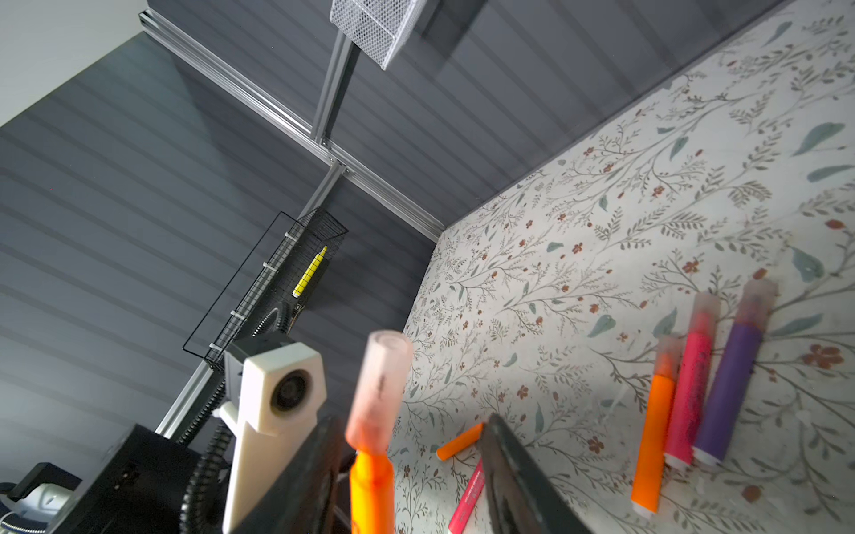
Does the end effector need a leftward or rightward shift to align with the purple pen near (x=730, y=384)?
1: left
2: right
2

My fingers vs the pink pen near (x=691, y=393): how far apart, left to right?
1: left by 0.215 metres
2: right by 0.215 metres
2

Robot, how far forward along the approach axis is the purple pen near (x=730, y=384) from your fingertips?
1: 0.088 metres
2: 0.020 metres
3: 0.042 metres
1

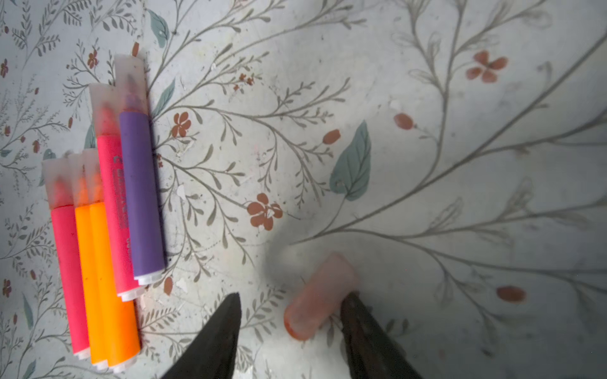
Does the end effector need a leftward or rightward shift to align with the loose cap near (x=320, y=295)?
1: right
2: left
1

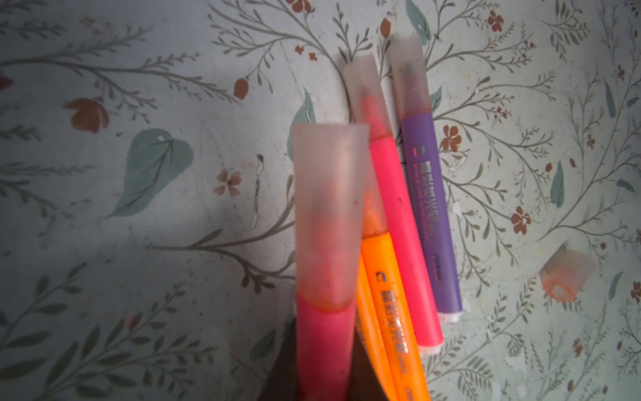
Does the end effector need a leftward or rightward shift to align with the orange pen near (x=391, y=312)?
1: right
2: left
1

